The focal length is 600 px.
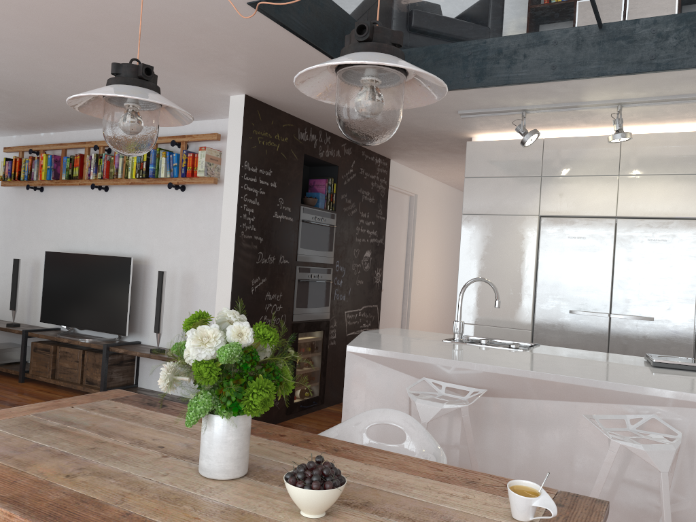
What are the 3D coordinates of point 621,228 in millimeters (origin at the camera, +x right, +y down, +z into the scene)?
(2041, -246, 4497)

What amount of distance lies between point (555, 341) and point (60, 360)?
4376 millimetres

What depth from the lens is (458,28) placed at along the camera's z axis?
3678 mm

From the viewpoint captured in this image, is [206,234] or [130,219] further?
[130,219]

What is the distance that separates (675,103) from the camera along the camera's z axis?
12.4 feet

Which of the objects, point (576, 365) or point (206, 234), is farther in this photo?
point (206, 234)

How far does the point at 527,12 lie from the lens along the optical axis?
11.1 ft

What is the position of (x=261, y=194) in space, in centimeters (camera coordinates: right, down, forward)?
(-66, -51, 457)

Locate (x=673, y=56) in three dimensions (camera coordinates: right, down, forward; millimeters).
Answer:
(1771, -1114, 3276)

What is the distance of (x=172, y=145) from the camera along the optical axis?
5212 mm

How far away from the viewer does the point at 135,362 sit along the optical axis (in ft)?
18.2

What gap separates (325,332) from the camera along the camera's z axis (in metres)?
5.46

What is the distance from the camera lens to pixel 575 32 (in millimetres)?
3530

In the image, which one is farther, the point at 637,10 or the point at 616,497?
the point at 637,10

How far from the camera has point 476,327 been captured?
196 inches

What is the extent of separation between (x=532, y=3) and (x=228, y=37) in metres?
1.66

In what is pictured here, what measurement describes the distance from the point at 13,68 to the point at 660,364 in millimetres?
4413

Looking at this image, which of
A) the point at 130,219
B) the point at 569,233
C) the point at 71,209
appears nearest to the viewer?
the point at 569,233

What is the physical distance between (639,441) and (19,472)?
2445mm

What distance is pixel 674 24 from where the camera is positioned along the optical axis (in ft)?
10.8

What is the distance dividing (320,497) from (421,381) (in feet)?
6.01

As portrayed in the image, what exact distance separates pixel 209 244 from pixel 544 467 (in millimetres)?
3306

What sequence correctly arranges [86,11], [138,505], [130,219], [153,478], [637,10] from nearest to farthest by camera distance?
[138,505] → [153,478] → [86,11] → [637,10] → [130,219]
